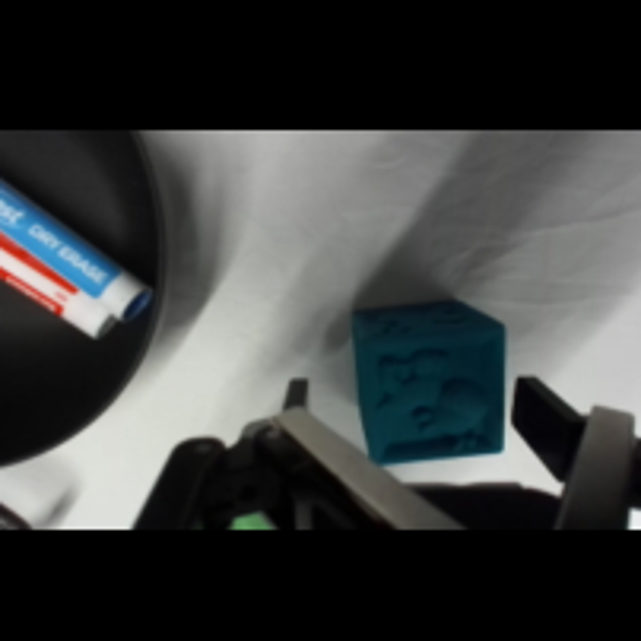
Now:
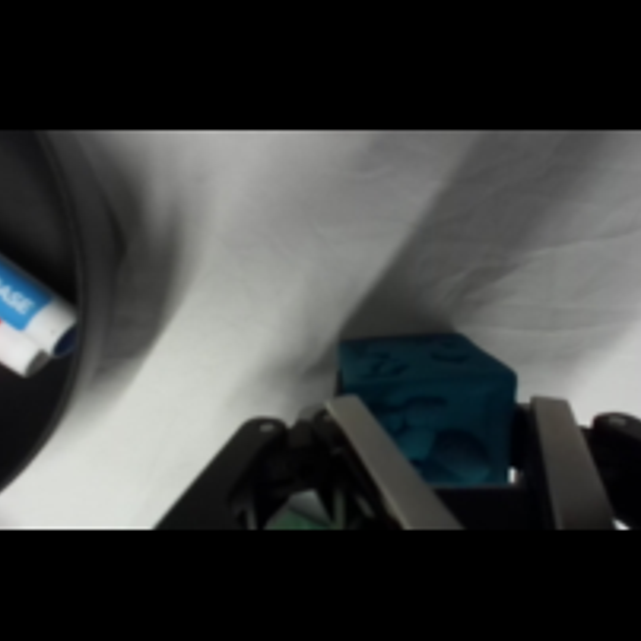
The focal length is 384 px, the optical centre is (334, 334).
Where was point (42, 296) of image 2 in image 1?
[113, 269]
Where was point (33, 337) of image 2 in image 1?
[105, 304]
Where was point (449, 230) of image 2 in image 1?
[454, 213]
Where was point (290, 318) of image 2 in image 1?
[315, 292]
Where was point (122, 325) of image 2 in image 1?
[172, 297]
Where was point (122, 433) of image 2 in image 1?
[170, 391]
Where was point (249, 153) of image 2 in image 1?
[281, 148]
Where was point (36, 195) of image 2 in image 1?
[104, 185]
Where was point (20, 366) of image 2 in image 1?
[92, 329]
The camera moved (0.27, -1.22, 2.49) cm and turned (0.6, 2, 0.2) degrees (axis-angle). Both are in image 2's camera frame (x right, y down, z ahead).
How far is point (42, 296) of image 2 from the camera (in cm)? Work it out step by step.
Match in image 1: (113, 269)
Lens distortion: small
Without the rotation = (113, 269) rotated by (-0.6, -2, -0.2) degrees = (95, 273)
Parallax in x = 95 - 42 = 53 px
Pixels from centre = 95 - 334 = -239 px
Depth = (focal length · move right - pixels from centre · move ahead) / parallax = (384 · 0.27 - (-239) · 2.49) / 53 = (103.68 - (-595.11)) / 53 = 698.79 / 53 = 13.2 cm
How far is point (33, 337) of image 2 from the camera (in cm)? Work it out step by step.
Match in image 1: (105, 304)
Lens distortion: small
Without the rotation = (105, 304) rotated by (-0.6, -2, -0.2) degrees = (87, 308)
Parallax in x = 87 - 33 = 54 px
Pixels from centre = 87 - 334 = -247 px
Depth = (focal length · move right - pixels from centre · move ahead) / parallax = (384 · 0.27 - (-247) · 2.49) / 54 = (103.68 - (-615.03)) / 54 = 718.71 / 54 = 13.3 cm
